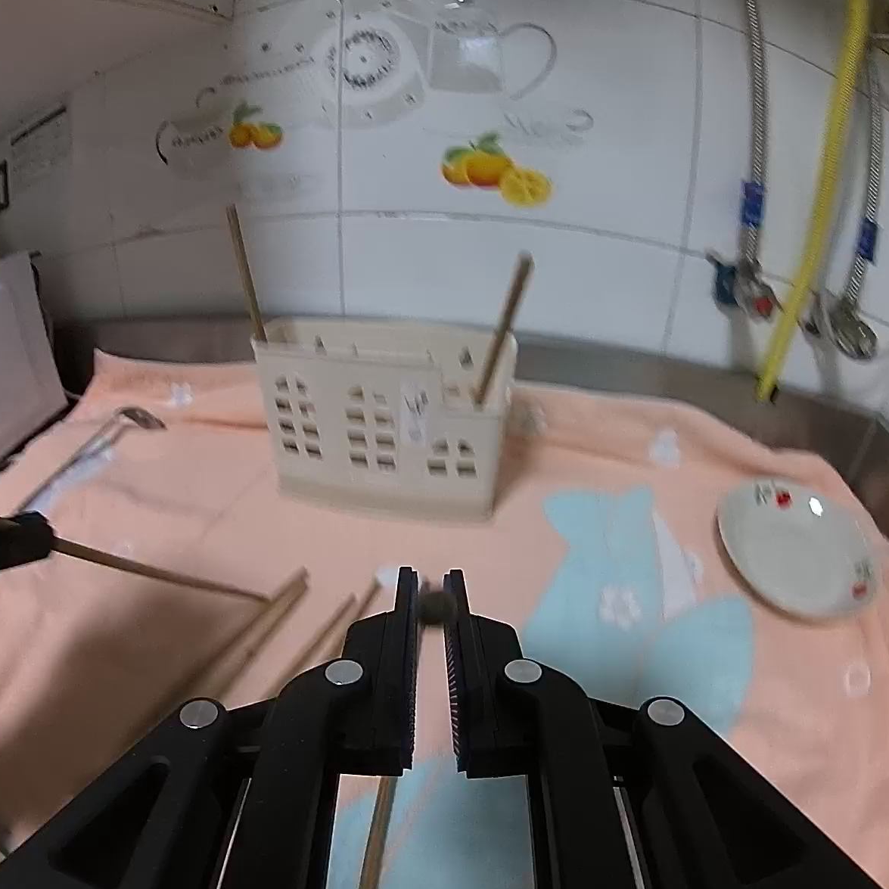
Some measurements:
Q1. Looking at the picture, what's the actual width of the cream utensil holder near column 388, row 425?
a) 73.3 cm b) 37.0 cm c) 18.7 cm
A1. c

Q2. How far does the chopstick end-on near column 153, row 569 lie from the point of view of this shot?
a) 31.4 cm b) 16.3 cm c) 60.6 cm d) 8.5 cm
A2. a

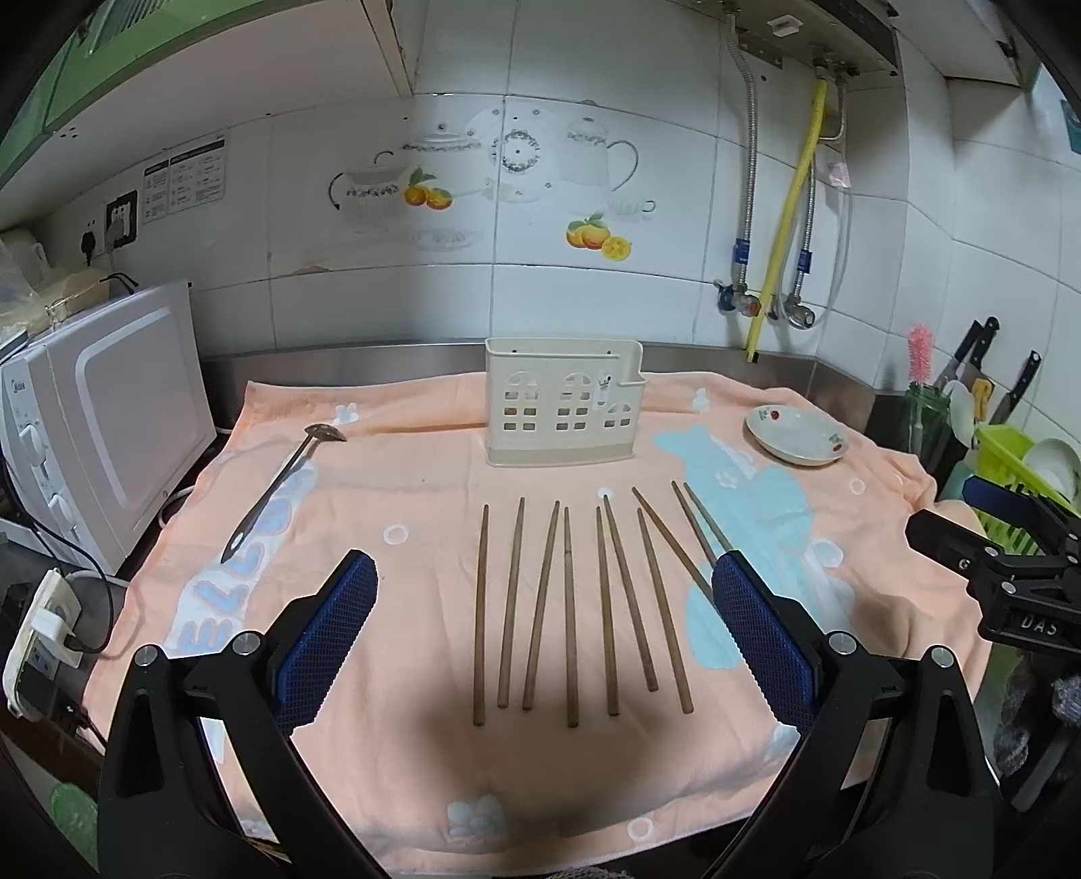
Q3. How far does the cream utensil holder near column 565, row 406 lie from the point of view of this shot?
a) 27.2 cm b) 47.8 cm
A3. b

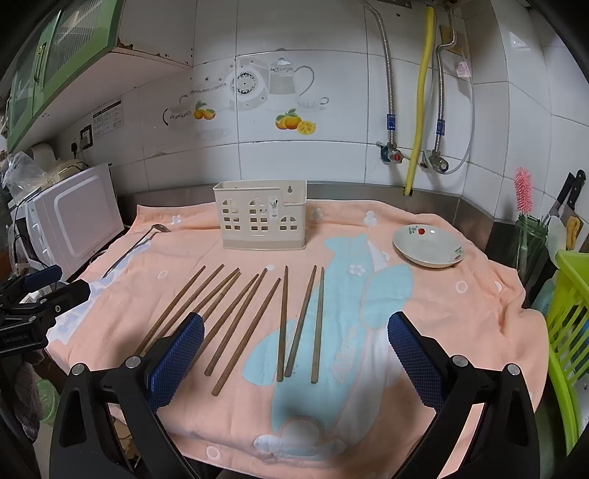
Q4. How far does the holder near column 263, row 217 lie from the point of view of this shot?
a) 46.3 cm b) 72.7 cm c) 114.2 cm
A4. a

